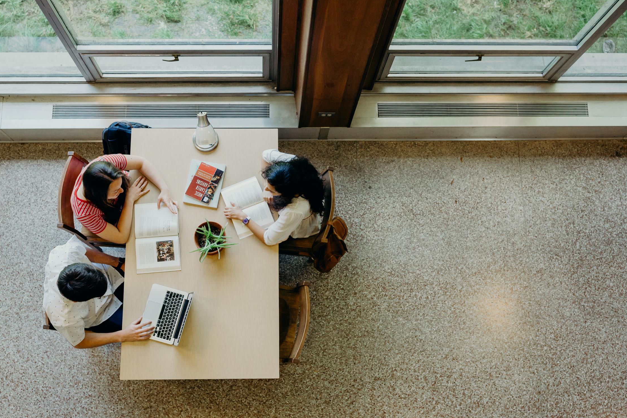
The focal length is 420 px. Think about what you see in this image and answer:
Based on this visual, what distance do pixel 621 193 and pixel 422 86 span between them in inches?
67.0

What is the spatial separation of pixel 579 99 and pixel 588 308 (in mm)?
1544

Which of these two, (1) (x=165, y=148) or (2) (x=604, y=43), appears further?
(2) (x=604, y=43)

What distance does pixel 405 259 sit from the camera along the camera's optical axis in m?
2.96

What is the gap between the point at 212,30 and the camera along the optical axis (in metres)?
2.73

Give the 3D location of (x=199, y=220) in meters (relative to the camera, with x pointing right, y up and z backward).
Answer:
(-0.59, -0.06, -2.15)

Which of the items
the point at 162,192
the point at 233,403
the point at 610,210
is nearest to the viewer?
the point at 162,192

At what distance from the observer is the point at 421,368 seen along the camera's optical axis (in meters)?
2.75

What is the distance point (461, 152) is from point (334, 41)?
1.47 metres

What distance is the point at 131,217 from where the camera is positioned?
6.90 ft

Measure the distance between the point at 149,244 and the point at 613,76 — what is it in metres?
3.48

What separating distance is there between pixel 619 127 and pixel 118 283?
3655mm

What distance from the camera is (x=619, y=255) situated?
3.06 metres

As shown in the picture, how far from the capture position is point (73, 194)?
82.5 inches

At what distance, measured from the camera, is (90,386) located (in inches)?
102

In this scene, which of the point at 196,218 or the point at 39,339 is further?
the point at 39,339

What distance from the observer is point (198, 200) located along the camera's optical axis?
2.16 metres

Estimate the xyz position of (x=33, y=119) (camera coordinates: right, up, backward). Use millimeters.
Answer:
(-1963, 627, -2920)

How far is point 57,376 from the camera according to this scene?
2598 mm

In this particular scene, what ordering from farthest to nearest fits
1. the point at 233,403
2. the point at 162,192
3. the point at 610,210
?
the point at 610,210
the point at 233,403
the point at 162,192

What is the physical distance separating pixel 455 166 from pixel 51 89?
2.98 m

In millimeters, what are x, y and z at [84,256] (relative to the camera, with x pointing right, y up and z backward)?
(-1180, -243, -2139)

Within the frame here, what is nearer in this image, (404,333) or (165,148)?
(165,148)
